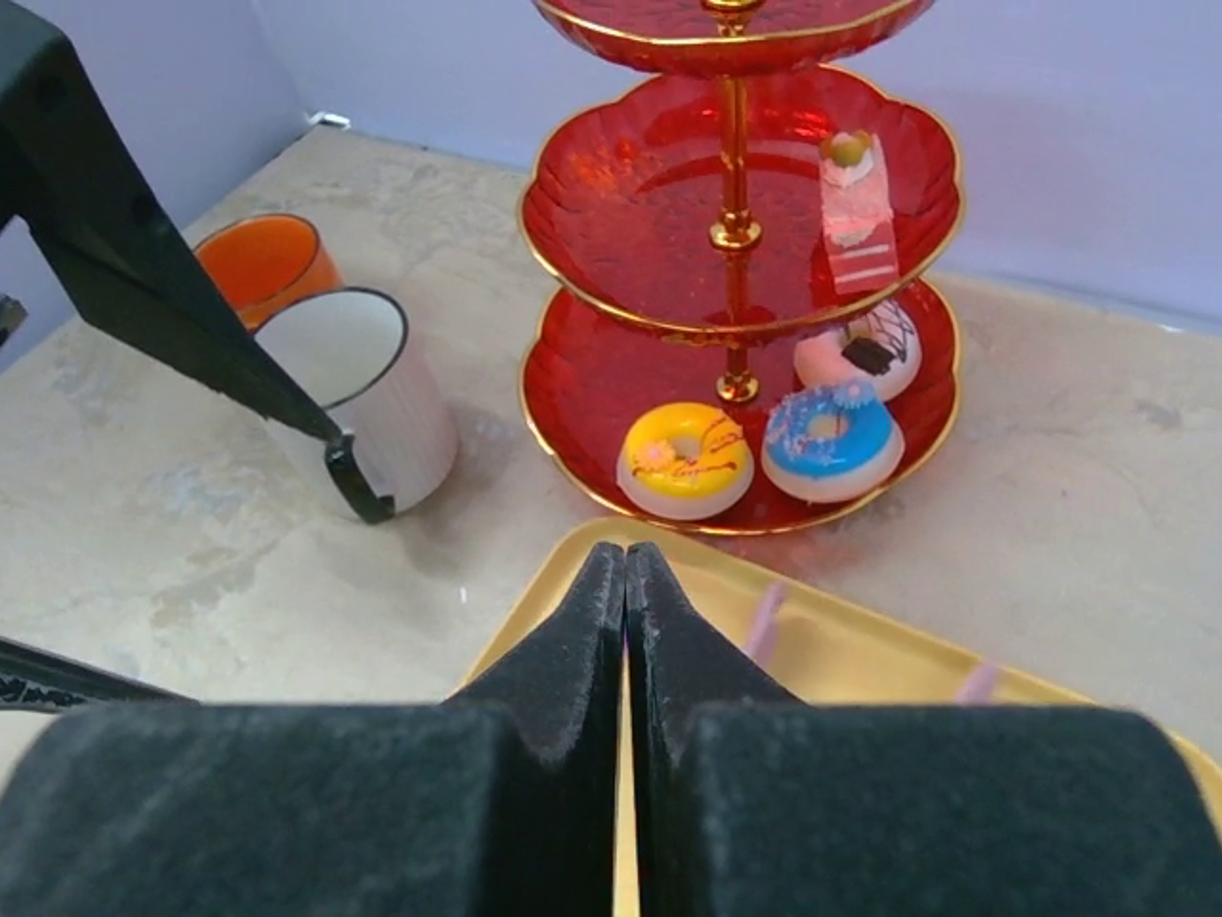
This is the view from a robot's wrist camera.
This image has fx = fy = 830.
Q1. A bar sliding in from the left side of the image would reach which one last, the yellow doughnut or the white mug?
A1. The yellow doughnut

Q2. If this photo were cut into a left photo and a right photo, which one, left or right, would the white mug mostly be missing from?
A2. Right

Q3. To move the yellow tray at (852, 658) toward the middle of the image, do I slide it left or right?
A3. Left

